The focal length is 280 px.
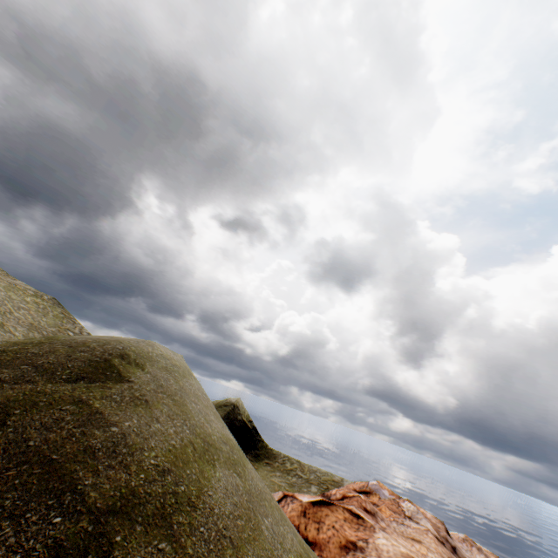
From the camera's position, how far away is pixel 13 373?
6.23 metres

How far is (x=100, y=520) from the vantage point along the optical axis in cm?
416

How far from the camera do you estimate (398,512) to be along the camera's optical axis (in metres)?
18.2

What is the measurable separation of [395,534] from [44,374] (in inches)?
701

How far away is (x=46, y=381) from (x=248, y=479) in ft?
18.7

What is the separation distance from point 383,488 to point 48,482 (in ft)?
79.0

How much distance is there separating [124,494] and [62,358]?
4139 mm

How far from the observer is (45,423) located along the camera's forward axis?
5.18 metres

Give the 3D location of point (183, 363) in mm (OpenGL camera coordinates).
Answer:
(-3892, -3430, -11375)

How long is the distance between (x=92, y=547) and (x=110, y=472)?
1.11m

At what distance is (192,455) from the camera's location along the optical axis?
6.34m

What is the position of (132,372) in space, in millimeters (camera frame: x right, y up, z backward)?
(-3933, -2509, -7469)

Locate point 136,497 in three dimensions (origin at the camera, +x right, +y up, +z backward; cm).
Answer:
(-241, -370, -473)

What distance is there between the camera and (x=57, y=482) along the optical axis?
4340mm

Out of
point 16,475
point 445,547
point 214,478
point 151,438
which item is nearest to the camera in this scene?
point 16,475

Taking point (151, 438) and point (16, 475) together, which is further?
point (151, 438)

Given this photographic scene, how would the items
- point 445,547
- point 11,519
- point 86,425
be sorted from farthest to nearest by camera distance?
1. point 445,547
2. point 86,425
3. point 11,519

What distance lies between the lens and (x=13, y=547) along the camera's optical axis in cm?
352

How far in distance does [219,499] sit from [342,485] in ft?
76.4

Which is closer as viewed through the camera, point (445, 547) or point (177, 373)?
point (177, 373)

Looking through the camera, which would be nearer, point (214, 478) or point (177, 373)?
point (214, 478)

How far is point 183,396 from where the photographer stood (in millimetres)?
8258

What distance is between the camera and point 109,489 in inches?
181
